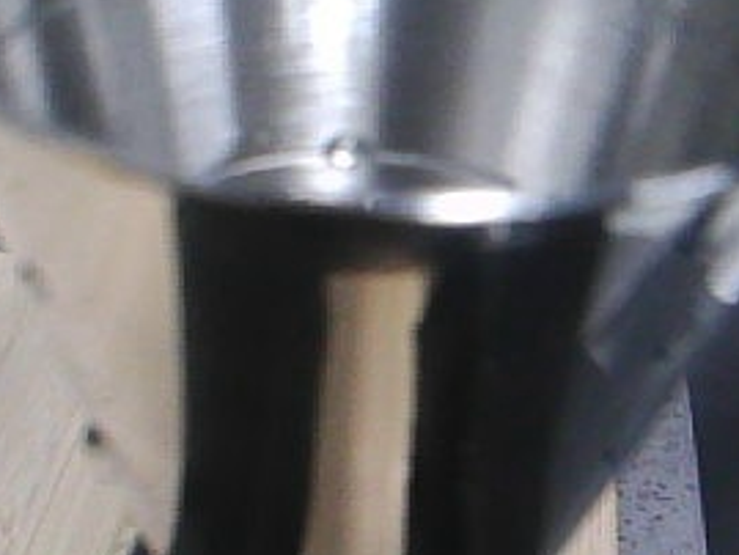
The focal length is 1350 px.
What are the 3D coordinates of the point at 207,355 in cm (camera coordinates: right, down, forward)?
(-0.8, 0.4, 6.4)

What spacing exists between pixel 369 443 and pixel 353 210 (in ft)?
0.045

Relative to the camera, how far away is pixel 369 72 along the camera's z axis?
118mm

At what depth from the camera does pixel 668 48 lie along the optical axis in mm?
106

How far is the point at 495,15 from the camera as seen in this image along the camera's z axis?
4.48 inches

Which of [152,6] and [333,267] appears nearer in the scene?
[333,267]

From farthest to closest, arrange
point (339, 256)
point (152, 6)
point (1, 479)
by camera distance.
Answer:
point (1, 479)
point (152, 6)
point (339, 256)

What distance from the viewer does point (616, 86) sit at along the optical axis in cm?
11.0

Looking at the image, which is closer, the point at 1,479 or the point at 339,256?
the point at 339,256

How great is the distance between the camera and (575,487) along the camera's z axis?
76 millimetres

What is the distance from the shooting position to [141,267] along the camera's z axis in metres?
0.062

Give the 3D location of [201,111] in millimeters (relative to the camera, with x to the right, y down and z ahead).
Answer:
(-14, -14, 114)

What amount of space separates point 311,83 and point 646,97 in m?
0.029

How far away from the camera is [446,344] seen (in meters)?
0.061

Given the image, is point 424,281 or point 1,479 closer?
point 424,281

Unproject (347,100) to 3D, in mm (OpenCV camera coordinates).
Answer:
(-2, -16, 118)

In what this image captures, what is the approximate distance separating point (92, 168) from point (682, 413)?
1.022ft

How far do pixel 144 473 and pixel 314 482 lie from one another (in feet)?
0.042

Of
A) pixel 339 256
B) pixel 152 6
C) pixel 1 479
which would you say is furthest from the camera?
pixel 1 479

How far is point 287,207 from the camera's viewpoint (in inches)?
2.22

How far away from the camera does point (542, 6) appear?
112 mm
